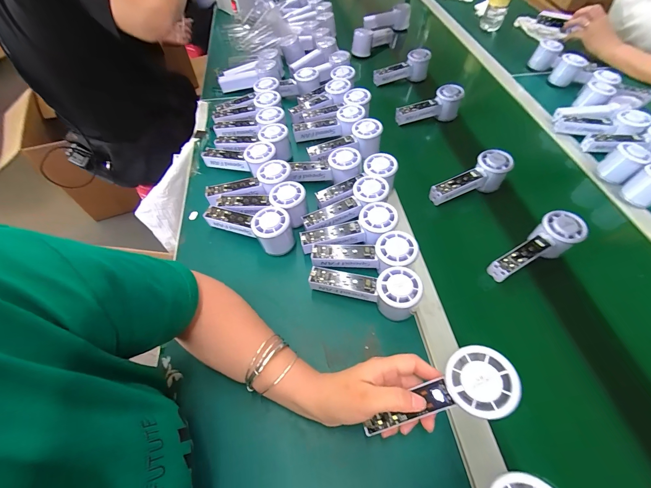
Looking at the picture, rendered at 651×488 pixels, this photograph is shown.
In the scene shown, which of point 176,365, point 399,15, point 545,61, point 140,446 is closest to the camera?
point 140,446

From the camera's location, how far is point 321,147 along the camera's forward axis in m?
0.569

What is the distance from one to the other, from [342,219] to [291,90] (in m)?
0.406

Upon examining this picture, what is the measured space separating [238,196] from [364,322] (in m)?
0.294

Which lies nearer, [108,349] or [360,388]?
[108,349]

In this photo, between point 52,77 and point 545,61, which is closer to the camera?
point 52,77

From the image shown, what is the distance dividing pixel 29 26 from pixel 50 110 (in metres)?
0.834

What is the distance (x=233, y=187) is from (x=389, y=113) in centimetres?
55.5

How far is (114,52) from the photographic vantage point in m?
0.712

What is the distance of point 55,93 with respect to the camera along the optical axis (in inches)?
28.95

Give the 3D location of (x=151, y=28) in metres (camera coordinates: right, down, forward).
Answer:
(-0.332, -0.413, 0.554)

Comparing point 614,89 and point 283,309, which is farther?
point 614,89

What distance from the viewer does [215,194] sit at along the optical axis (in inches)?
19.67

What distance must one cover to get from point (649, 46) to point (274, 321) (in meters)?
1.295

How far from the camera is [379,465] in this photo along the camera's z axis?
31.9 centimetres

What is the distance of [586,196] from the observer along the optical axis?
0.615 meters

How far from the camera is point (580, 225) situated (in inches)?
17.29

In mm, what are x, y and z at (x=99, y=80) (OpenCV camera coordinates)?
(-574, -416, 737)

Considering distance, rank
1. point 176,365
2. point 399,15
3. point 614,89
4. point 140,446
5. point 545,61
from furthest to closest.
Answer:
point 399,15 > point 545,61 > point 614,89 > point 176,365 > point 140,446

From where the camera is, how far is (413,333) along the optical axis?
1.303 feet

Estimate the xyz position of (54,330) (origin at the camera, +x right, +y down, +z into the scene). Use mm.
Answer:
(-167, 53, 178)

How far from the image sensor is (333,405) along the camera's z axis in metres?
0.286

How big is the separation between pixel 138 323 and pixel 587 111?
0.920 metres
